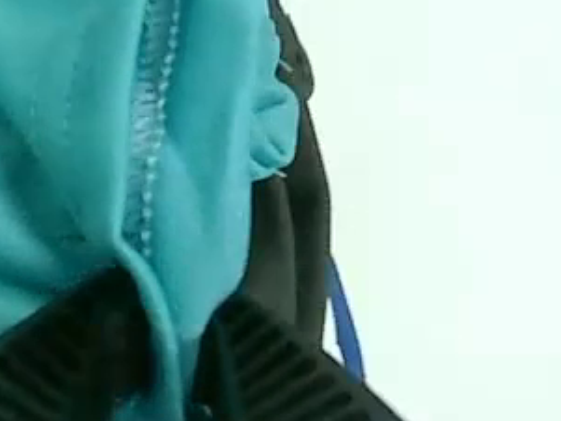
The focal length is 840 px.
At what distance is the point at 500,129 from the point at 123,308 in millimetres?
177

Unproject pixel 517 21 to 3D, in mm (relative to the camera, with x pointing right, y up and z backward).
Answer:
(73, 59, -267)

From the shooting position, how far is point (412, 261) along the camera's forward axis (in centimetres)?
25.9

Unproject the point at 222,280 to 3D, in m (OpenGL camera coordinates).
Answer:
(-0.009, -0.010, -0.124)

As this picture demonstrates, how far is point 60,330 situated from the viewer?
0.361 ft

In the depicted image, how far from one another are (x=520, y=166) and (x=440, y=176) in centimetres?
2.6

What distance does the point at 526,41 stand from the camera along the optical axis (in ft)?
0.879

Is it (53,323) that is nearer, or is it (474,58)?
(53,323)

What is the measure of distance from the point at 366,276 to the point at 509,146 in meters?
0.061

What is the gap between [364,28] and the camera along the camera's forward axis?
0.259 m

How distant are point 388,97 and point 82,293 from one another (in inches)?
6.32

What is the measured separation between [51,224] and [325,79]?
0.148 m

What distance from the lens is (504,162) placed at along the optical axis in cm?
26.6

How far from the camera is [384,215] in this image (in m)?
0.259

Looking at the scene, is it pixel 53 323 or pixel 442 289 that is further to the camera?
pixel 442 289

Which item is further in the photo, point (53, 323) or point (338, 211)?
point (338, 211)

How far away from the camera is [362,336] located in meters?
0.258

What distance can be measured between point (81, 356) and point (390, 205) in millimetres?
164

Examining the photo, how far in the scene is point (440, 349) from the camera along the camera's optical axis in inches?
10.26

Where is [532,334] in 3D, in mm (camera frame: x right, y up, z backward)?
(76, -38, -266)

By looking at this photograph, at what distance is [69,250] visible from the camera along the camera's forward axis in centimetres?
12.5
